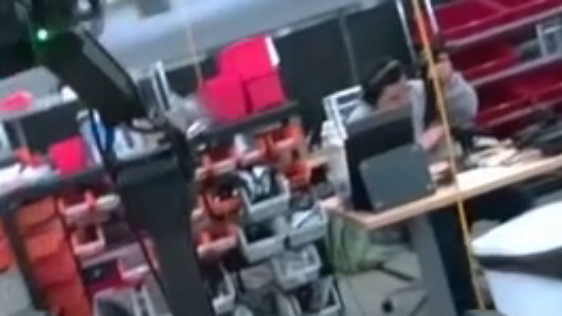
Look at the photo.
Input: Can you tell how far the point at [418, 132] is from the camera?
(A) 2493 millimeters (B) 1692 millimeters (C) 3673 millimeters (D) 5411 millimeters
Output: (A) 2493 millimeters
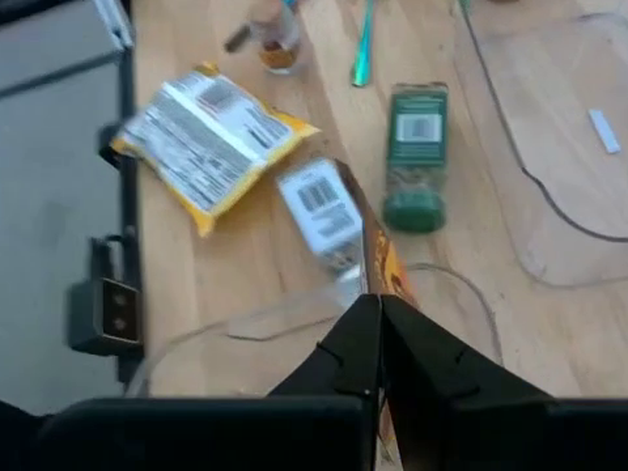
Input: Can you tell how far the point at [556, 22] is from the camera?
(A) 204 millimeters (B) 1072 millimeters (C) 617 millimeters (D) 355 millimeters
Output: (D) 355 millimeters
